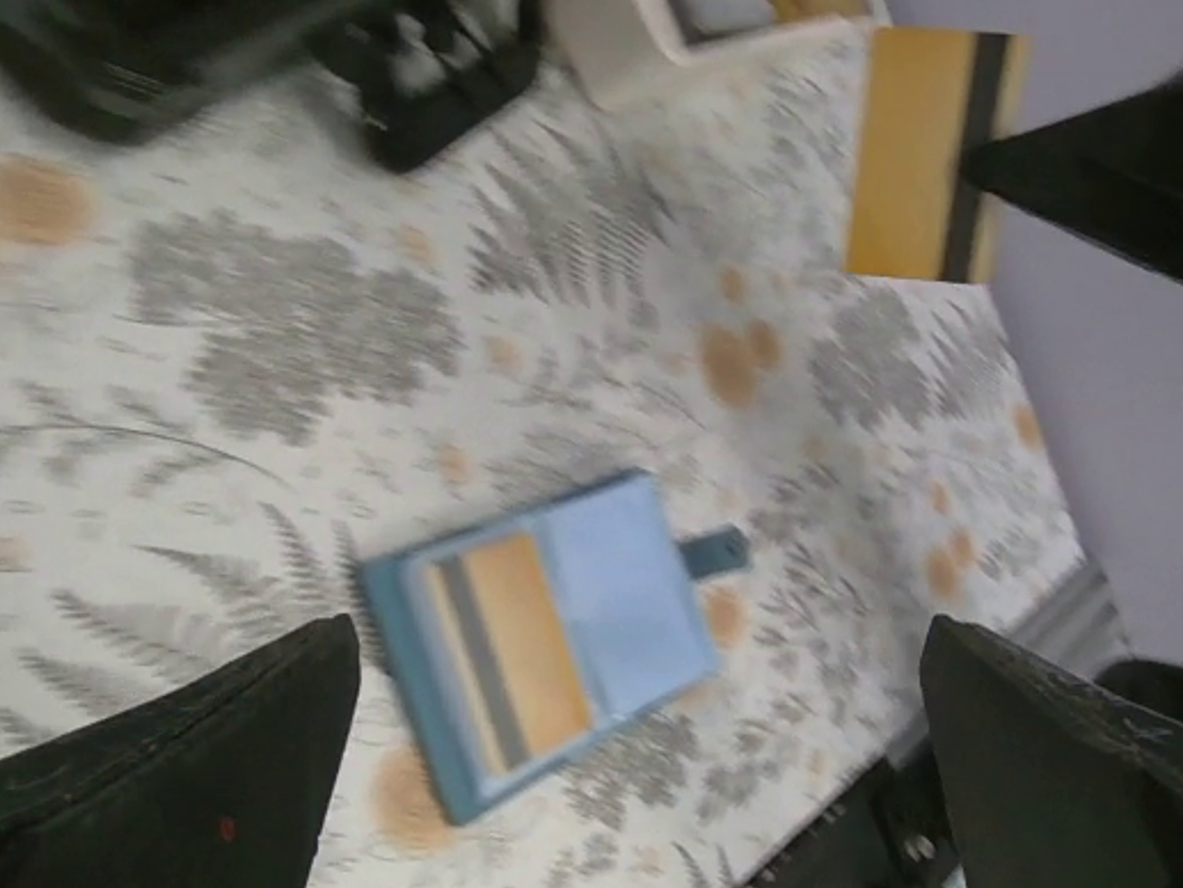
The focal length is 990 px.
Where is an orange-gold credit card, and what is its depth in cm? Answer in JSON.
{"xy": [948, 74], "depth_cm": 34.0}
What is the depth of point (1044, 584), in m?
0.758
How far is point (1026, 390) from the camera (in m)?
0.829
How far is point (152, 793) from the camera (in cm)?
8.8
